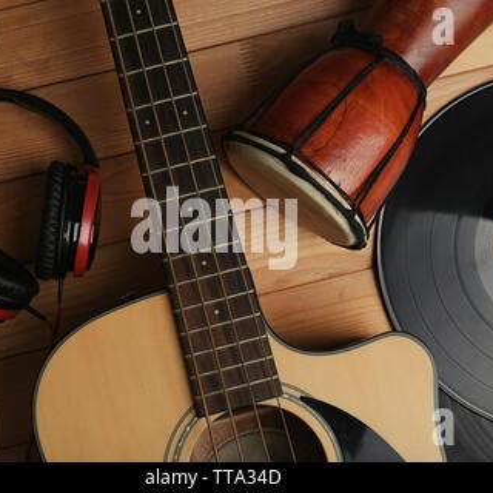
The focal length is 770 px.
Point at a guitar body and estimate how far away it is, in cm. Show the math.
Pixel: (160, 418)
Endpoints: (37, 393), (435, 399)
Span in pixels = √((435 - 37)² + (399 - 393)²) = 398 px
Actual span ≈ 30.6 cm
Depth = focal length · actual span / span in pixels = 770 · 30.6 / 398 = 59.2 cm
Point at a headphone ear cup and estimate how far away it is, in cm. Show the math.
Pixel: (51, 225)
Endpoints: (46, 279), (57, 162)
Span in pixels = √((57 - 46)² + (279 - 162)²) = 118 px
Actual span ≈ 8.9 cm
Depth = focal length · actual span / span in pixels = 770 · 8.9 / 118 = 58.1 cm
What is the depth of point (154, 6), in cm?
61.1
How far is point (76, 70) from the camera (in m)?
0.693
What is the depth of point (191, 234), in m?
0.602
